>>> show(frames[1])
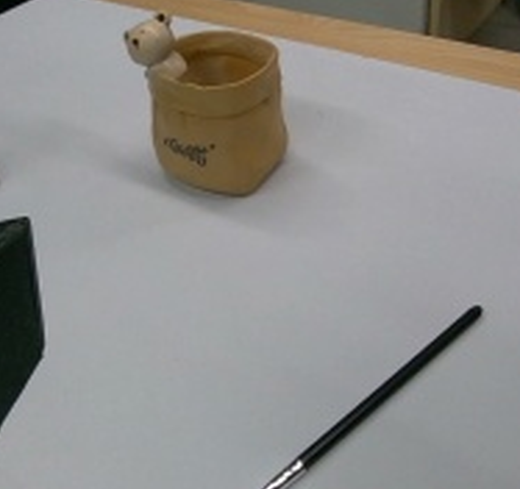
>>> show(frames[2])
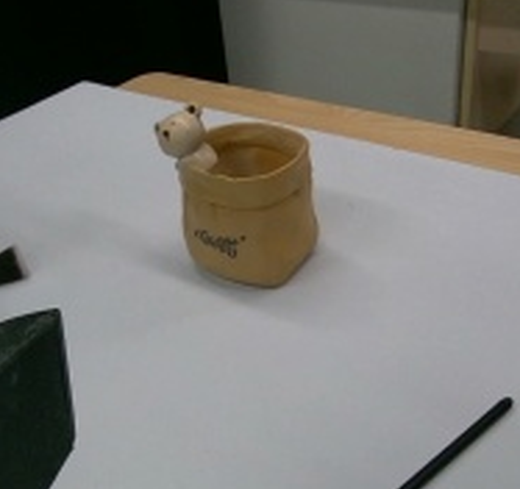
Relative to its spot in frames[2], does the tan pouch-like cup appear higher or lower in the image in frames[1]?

Higher.

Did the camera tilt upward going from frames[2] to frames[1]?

No.

